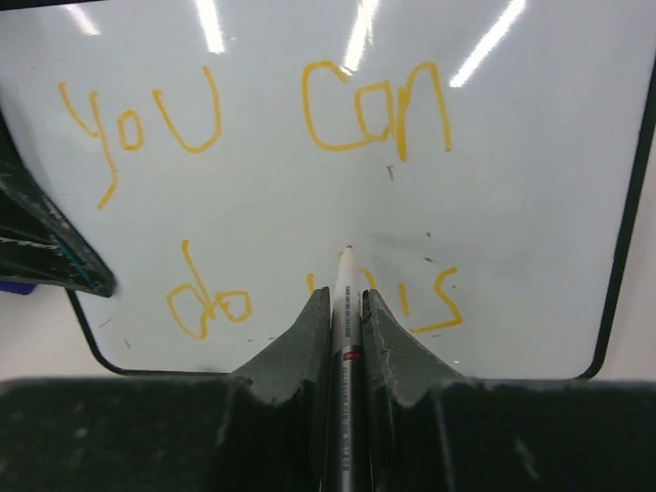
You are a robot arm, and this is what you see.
> Estimate the distance between the camera and the spot at pixel (453,203).
216 millimeters
> From the camera's point of view, is the spot at pixel (655,327) or the spot at pixel (479,160) farther away?
The spot at pixel (655,327)
> Which is nearer to the camera, would you say: the spot at pixel (476,239) or the spot at pixel (362,40)?
The spot at pixel (362,40)
